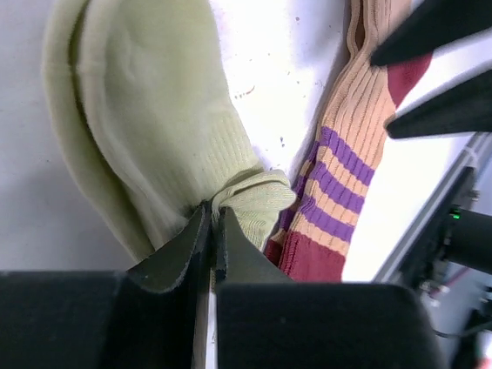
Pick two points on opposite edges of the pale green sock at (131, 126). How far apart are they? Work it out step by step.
Actual size ≈ 6.6 cm
Edges: (64, 156), (227, 84)
Size in the image = sqrt((227 - 64)^2 + (156 - 84)^2) = 178 px
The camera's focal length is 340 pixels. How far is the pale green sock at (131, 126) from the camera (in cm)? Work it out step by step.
Distance = focal length * actual size / size in the image = 340 * 6.6 / 178 = 12.6 cm
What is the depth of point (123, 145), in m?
0.11
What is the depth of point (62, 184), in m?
0.11
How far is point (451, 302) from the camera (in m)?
0.52
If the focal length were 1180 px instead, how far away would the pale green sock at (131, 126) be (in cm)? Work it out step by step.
Distance = focal length * actual size / size in the image = 1180 * 6.6 / 178 = 43.8 cm
